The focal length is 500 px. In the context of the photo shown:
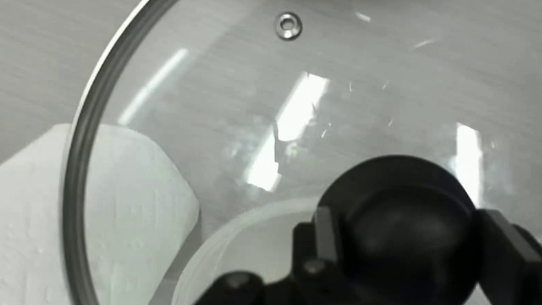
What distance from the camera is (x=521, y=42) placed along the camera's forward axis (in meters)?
0.324

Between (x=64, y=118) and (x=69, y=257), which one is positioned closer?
(x=69, y=257)

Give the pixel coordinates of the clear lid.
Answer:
(380, 109)

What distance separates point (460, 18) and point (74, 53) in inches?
11.55

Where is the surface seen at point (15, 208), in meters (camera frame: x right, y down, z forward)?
(-0.171, 0.038, 0.353)

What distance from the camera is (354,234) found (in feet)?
0.493

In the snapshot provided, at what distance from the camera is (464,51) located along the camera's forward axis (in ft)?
1.107

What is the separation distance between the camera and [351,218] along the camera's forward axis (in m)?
0.153

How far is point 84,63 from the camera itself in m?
0.421

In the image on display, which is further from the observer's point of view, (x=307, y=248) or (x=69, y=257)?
(x=69, y=257)

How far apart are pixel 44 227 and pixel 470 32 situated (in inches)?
12.24

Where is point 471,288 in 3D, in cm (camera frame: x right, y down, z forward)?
(6.2, 4.2, 15.0)

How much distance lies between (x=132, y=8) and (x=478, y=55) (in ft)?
0.821

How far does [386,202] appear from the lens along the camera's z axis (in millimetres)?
151

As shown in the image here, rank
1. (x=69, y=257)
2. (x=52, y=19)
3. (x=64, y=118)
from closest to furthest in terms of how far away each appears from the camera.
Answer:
(x=69, y=257) < (x=52, y=19) < (x=64, y=118)

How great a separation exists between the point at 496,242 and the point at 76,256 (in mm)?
159

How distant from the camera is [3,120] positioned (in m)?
0.472

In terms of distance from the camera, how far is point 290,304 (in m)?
0.118
